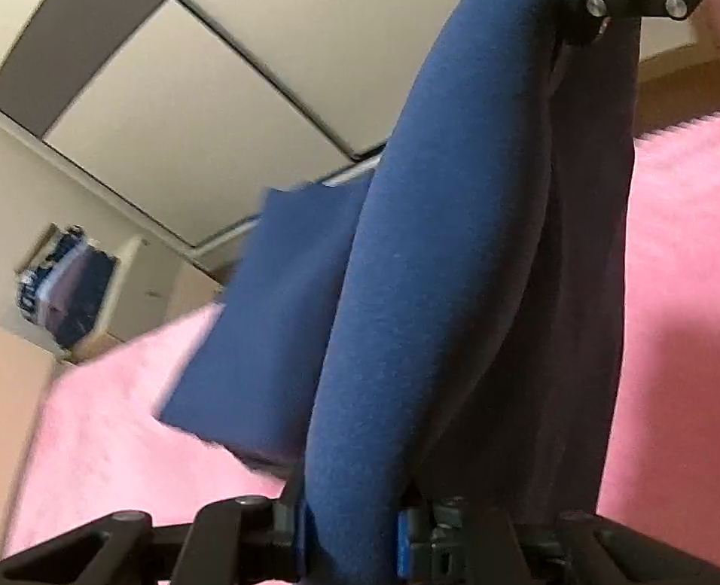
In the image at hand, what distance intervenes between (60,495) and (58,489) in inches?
1.33

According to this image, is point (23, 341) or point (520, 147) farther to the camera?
point (23, 341)

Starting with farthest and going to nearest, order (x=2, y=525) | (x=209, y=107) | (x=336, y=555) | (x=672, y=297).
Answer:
(x=209, y=107), (x=2, y=525), (x=672, y=297), (x=336, y=555)

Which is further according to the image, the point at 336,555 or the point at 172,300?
the point at 172,300

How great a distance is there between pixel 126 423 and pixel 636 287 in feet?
3.207

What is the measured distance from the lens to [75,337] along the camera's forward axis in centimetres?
162.1

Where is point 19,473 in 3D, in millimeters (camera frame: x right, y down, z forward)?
(-1000, 503, 1372)

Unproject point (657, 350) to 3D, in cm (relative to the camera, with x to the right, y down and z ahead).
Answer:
(27.2, 4.7, 46.2)

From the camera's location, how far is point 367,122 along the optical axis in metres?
1.638

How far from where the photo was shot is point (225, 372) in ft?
1.820

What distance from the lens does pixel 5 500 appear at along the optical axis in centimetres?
130.7

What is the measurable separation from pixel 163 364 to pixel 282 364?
659 millimetres

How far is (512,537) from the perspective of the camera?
0.085m

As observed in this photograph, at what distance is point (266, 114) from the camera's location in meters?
1.628

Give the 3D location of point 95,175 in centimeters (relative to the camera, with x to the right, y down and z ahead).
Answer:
(-94.3, -44.0, 184.2)

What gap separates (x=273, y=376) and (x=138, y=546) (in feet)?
1.424

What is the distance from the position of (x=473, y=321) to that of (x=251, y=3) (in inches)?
56.64

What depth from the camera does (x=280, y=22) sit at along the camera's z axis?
1357mm

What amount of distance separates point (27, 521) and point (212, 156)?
4.096ft

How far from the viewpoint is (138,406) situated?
3.517ft

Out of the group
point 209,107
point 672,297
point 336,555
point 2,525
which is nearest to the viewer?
point 336,555

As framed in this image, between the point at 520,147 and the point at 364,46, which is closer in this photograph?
the point at 520,147

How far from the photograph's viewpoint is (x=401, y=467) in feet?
0.370
